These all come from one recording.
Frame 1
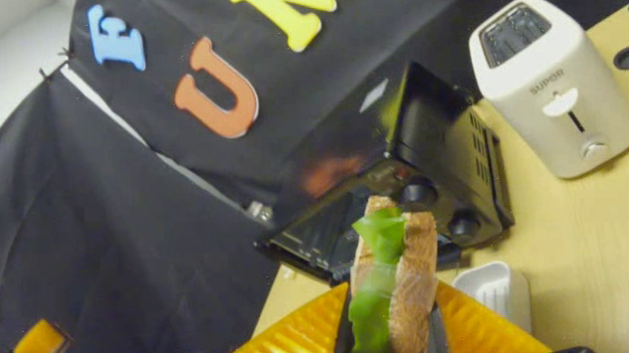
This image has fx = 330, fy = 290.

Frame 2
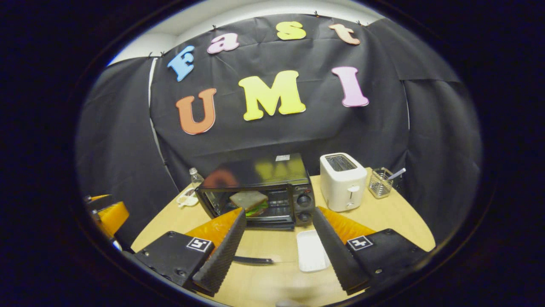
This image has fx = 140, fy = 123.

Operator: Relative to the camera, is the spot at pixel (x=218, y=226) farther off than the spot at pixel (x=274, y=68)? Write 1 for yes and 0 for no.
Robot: 0
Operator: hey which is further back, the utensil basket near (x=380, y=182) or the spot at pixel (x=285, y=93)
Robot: the spot at pixel (x=285, y=93)
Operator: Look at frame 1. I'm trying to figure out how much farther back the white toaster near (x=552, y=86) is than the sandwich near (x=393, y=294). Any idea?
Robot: 0.097 m
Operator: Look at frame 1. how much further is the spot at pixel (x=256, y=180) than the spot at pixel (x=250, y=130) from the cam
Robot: 0.184 m
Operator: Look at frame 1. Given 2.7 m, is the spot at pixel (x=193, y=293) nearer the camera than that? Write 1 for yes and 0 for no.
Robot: 1
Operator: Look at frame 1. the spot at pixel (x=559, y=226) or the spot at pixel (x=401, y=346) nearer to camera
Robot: the spot at pixel (x=401, y=346)
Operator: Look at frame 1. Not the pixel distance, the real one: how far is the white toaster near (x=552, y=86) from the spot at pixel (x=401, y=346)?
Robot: 0.258 m
